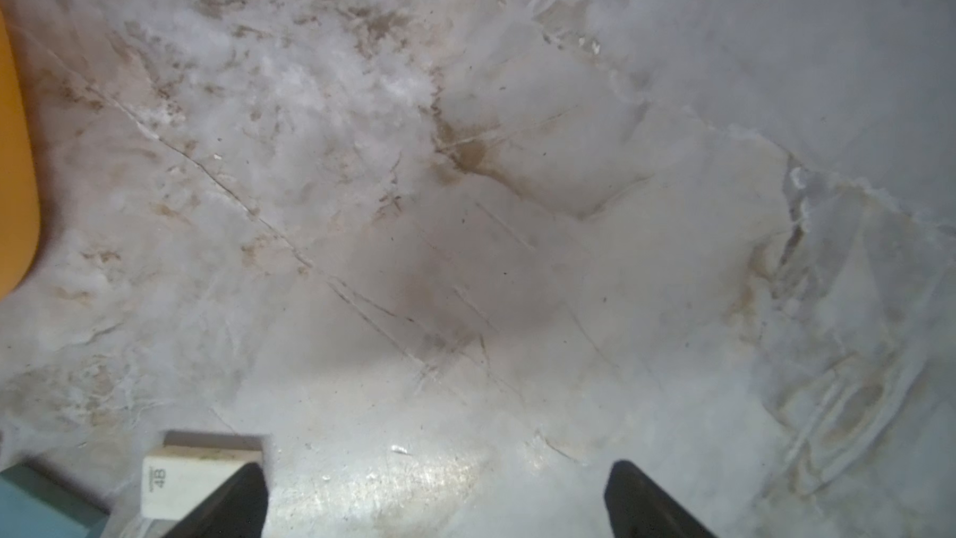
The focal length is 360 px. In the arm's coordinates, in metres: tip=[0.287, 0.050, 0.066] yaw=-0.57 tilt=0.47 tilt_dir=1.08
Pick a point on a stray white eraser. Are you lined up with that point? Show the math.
Stray white eraser: pixel (186, 473)
Going straight down, the gripper lands at: (446, 410)
Gap right in the image ≈ -0.102 m
Gap up in the image ≈ -0.022 m
Image right, in the arm's axes = (cos(yaw), sin(yaw)) = (cos(-0.57), sin(-0.57)) = (0.842, -0.540)
Image up, in the arm's axes = (-sin(yaw), cos(yaw)) = (0.540, 0.842)
Move = gap right × image right + gap up × image up = -0.102 × (0.842, -0.540) + (-0.022) × (0.540, 0.842) = (-0.098, 0.037) m
New position = tip + move = (0.287, 0.050) + (-0.098, 0.037) = (0.189, 0.087) m
Distance to move = √((-0.098)² + 0.037²) = 0.105 m
Lined up (within 0.02 m)? 0.105 ≥ 0.02, so no
